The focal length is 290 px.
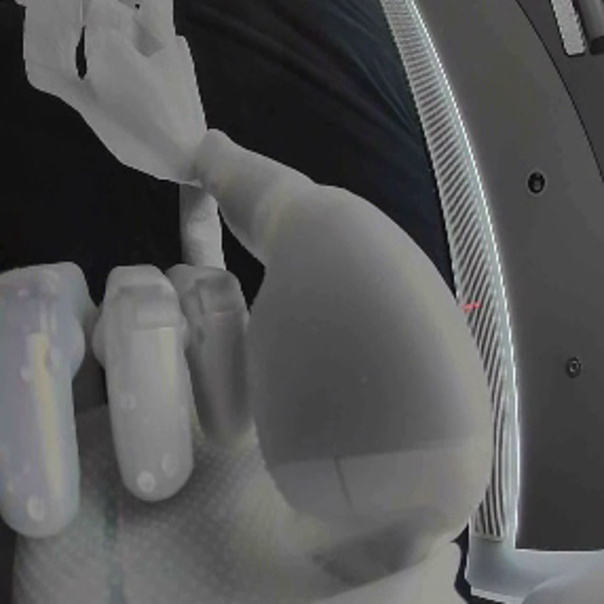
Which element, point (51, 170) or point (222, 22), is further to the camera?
point (222, 22)

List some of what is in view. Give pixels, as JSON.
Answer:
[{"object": "mask", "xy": [106, 11]}]

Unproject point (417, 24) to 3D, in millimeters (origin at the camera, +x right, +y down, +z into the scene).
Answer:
(794, -1348, 1367)

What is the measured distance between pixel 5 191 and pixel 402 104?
1.679 m

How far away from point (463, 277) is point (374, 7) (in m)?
1.484

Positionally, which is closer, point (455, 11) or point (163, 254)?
point (163, 254)

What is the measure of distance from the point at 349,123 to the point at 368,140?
0.112 metres

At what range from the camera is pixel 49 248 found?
14.61 inches

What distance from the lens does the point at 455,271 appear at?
133.4 cm

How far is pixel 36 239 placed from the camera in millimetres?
355

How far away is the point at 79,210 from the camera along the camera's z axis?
0.408 m

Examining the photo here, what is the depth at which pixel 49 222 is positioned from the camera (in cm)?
37.1

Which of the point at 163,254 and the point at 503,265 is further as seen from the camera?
the point at 503,265

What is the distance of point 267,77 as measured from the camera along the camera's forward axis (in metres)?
0.758

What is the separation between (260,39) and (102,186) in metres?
0.675

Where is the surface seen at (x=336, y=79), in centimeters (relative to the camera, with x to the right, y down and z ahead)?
(16.5, -71.5, 100.3)

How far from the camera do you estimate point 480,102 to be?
3.799ft

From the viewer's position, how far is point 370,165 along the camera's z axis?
1.047m
